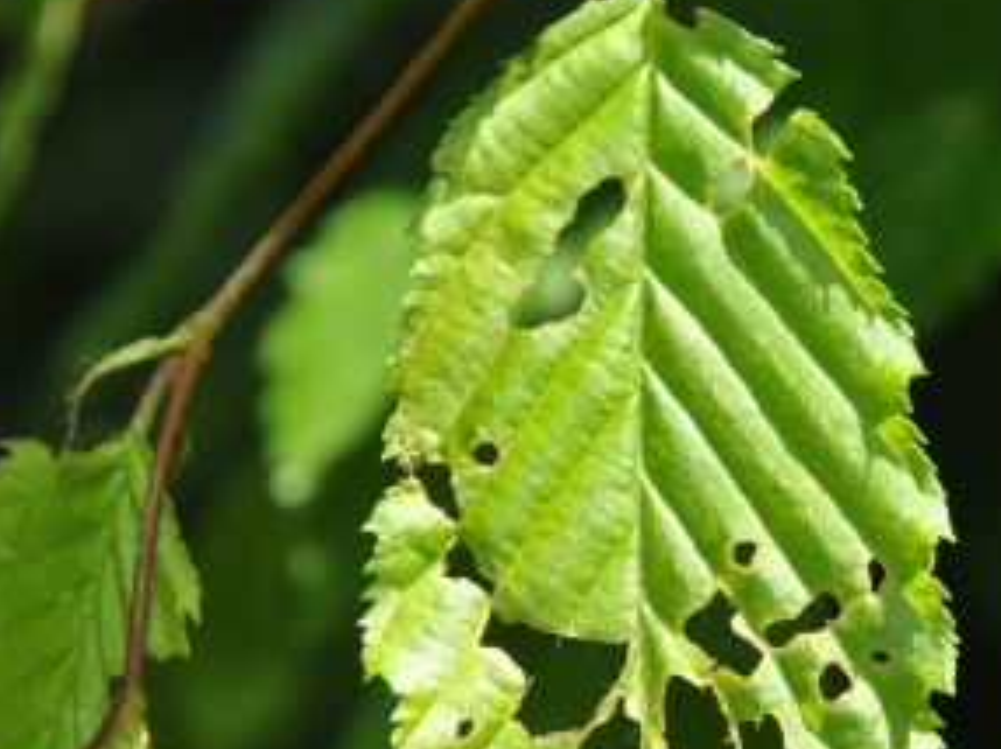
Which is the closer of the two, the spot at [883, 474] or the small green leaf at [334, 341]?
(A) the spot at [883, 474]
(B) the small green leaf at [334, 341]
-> A
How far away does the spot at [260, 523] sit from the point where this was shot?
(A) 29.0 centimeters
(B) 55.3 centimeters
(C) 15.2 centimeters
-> A
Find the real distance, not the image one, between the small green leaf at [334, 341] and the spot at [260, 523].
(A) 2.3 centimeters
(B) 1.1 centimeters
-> A
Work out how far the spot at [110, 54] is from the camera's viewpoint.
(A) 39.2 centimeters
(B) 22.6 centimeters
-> A
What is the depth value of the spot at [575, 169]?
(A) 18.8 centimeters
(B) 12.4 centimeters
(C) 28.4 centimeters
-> A
